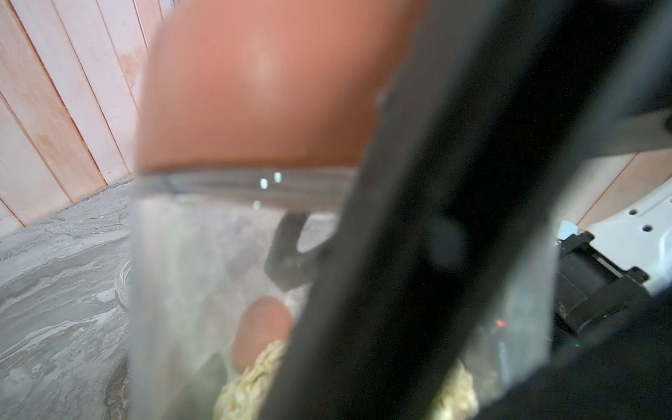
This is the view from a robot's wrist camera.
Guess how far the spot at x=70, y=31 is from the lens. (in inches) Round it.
16 inches
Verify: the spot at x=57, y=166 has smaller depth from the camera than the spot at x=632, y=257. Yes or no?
no
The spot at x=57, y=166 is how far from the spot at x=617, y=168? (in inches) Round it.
41 inches
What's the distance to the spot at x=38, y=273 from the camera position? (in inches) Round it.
13 inches
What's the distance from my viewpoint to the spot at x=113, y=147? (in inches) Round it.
20 inches
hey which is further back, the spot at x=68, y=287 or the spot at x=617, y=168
the spot at x=617, y=168
